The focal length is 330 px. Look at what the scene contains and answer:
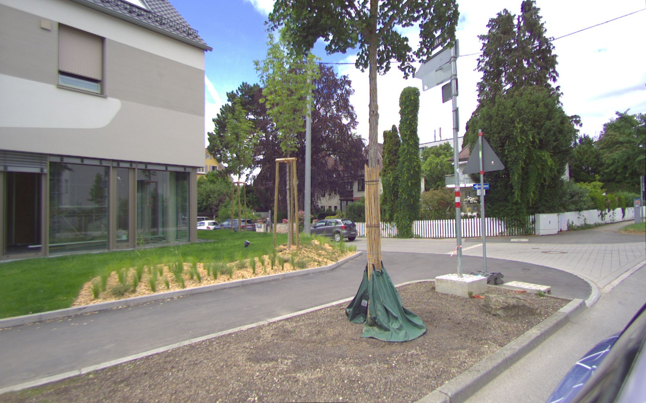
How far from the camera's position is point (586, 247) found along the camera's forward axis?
41.9 ft

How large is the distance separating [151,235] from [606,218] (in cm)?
2820

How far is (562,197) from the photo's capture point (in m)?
18.7

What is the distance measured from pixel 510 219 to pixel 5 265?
2062cm

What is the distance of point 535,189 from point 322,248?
13471 mm

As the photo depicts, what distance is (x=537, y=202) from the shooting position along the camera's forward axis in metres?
18.5

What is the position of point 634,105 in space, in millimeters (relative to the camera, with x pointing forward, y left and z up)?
(18300, -17297, 4864)

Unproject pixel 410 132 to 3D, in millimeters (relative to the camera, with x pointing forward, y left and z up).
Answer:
(20520, -5653, 3865)

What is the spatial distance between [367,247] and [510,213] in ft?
28.2

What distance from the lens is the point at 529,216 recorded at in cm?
1827

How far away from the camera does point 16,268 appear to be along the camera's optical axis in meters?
6.49

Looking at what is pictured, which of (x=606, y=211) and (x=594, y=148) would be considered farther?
(x=594, y=148)

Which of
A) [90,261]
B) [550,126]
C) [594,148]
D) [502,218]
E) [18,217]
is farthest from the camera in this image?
[594,148]

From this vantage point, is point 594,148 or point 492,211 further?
point 594,148

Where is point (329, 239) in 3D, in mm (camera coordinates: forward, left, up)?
(21997, -708, -2689)

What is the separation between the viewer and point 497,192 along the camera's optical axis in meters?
18.5

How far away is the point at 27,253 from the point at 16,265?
10.3 ft

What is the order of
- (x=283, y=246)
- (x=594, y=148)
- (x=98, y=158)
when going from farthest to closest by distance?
(x=594, y=148) > (x=98, y=158) > (x=283, y=246)

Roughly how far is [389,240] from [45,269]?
16064 mm

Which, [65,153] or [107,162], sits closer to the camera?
[65,153]

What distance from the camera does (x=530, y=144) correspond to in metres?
17.2

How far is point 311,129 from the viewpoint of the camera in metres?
16.3

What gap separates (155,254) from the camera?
8.13 meters
